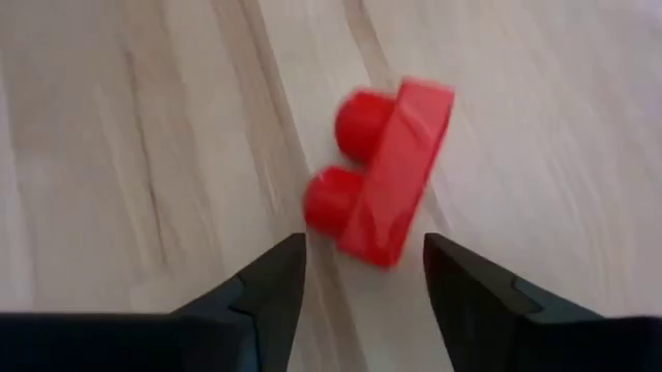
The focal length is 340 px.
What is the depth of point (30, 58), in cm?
17.2
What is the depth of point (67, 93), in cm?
16.6
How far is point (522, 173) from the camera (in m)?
0.13
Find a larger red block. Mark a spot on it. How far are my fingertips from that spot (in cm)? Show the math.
Where the fingertips would meet: at (366, 245), depth ≈ 10.9 cm
Larger red block: at (359, 203), depth ≈ 10.9 cm
Ahead = object depth - fingertip depth = 10.9 - 10.9 = 0.0 cm
Right of the fingertips ≈ -0.2 cm
Down from the fingertips ≈ -1.4 cm
Total distance = √(ahead² + right² + down²) = √(0.0² + (-0.2)² + (-1.4)²) = 1.4 cm
